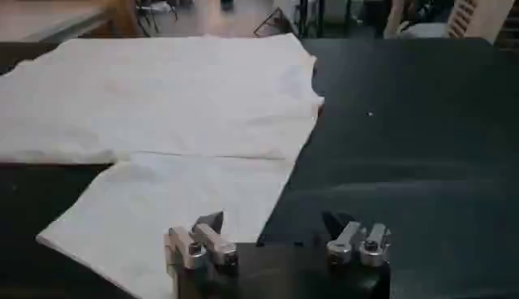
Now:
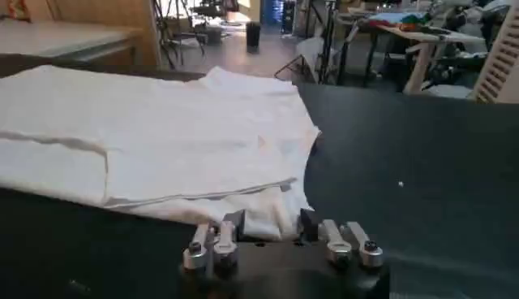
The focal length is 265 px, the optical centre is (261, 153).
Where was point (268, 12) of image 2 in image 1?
out of view
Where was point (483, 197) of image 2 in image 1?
[434, 113]
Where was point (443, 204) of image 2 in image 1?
[403, 121]
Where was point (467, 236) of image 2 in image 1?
[418, 140]
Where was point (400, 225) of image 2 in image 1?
[370, 139]
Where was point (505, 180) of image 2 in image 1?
[452, 99]
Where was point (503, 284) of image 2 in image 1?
[437, 165]
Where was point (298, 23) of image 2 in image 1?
out of view
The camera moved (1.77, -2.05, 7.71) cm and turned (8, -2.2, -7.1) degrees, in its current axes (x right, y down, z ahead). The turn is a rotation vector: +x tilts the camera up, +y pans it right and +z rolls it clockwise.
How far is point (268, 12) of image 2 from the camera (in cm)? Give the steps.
In image 1: out of view, so can't triangulate
Estimated depth ≈ 619.6 cm
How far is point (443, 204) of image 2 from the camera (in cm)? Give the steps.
In image 1: (403, 121)
Lens distortion: small
Without the rotation = (403, 121) rotated by (-8, 2.2, 7.1) degrees = (417, 177)
Disparity in y = 177 - 204 = -27 px
Pixels from centre = 177 - 153 = 24 px
Depth = (focal length * move down - pixels from centre * move ahead) / disparity = (265 * (-2.05) - 24 * 7.71) / (-27) = (-543.25 - 185.04) / (-27) = -728.29 / (-27) = 27.0 cm
